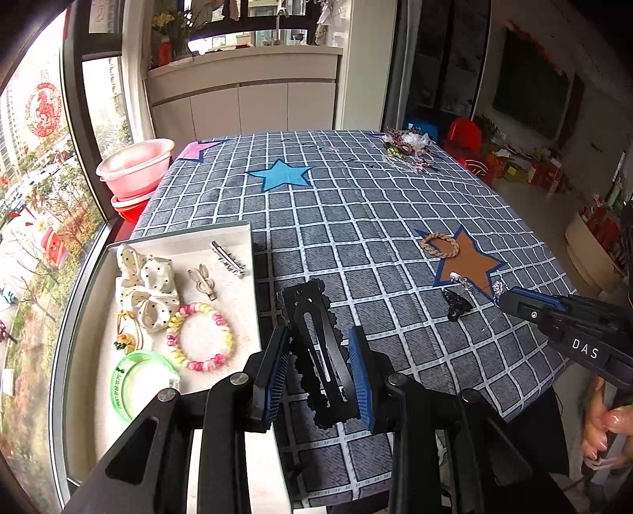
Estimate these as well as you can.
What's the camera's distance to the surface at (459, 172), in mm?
It's about 524 millimetres away.
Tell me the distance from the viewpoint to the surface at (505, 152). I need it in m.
I'd estimate 1.802 metres.
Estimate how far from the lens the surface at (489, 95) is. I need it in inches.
About 62.2 inches.
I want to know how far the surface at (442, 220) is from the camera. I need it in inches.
The camera is 14.2 inches from the surface at (442, 220).
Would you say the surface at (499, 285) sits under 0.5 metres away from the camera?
yes
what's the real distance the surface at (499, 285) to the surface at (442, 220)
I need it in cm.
It comes to 14.3 centimetres.
